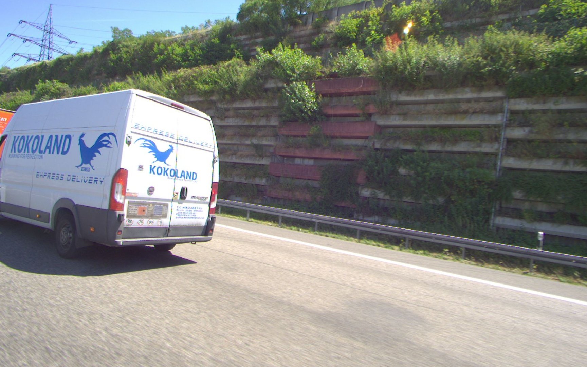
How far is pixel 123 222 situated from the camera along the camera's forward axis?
15.3 ft

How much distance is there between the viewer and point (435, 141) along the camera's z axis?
1556cm

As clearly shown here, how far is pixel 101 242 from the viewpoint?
500 cm

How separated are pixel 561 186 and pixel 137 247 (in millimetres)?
14745

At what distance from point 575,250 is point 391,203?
275 inches

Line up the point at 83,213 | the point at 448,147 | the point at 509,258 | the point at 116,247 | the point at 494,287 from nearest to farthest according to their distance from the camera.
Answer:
the point at 116,247 < the point at 83,213 < the point at 494,287 < the point at 509,258 < the point at 448,147

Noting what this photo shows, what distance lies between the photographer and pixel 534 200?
42.8 feet

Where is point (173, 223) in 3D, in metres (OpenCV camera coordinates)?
(-1.55, 0.50, 4.38)

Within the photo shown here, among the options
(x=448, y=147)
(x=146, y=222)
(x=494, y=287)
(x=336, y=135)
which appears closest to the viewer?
(x=146, y=222)

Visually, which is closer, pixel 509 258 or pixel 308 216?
pixel 509 258

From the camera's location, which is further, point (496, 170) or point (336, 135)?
point (336, 135)

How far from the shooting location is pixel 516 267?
11.4 meters

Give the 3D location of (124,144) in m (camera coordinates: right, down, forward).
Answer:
(-2.40, -0.53, 4.90)

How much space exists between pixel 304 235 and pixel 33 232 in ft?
27.2

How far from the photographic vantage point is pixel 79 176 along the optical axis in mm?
5417

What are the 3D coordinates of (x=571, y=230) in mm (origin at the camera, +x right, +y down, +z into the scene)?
(10424, 1674, 12126)

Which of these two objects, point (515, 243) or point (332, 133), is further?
point (332, 133)

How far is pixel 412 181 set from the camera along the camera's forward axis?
1542 centimetres

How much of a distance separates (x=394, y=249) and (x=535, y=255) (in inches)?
171

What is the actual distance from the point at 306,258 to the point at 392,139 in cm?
1041

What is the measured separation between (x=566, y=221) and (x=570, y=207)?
50 centimetres

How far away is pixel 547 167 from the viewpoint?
13168 mm

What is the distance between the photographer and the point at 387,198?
53.0 feet
